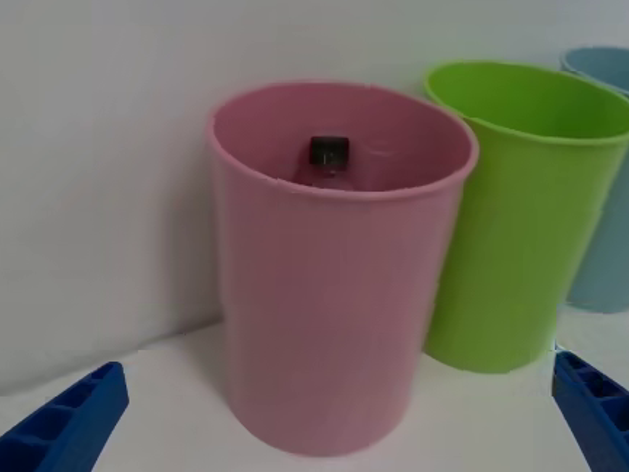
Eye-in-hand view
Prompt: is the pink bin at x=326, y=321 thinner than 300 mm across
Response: Yes

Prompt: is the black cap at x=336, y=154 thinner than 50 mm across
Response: Yes

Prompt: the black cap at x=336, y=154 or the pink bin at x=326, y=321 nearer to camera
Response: pink bin

